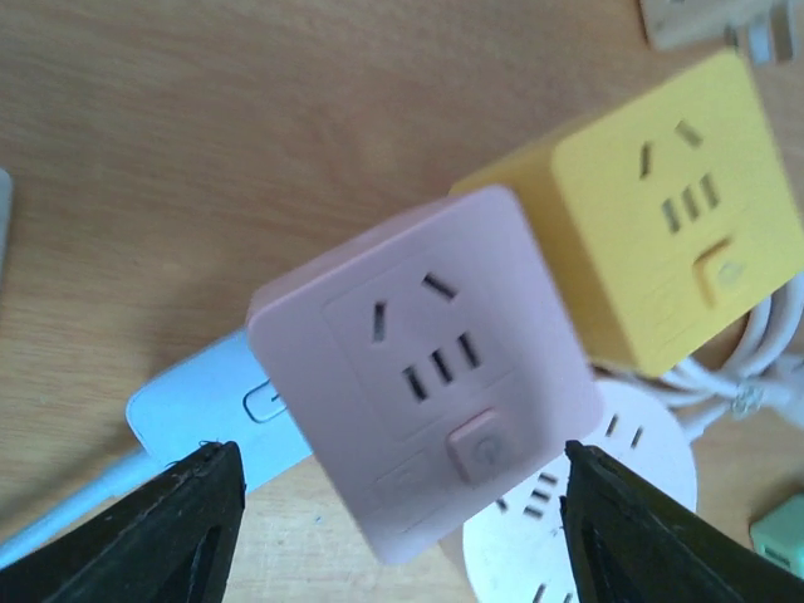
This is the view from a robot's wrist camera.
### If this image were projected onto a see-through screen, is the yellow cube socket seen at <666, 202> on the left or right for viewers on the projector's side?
Right

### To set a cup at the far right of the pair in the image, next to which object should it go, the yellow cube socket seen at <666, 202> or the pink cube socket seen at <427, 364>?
The yellow cube socket

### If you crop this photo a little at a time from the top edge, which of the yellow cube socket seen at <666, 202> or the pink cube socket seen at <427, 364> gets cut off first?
The yellow cube socket

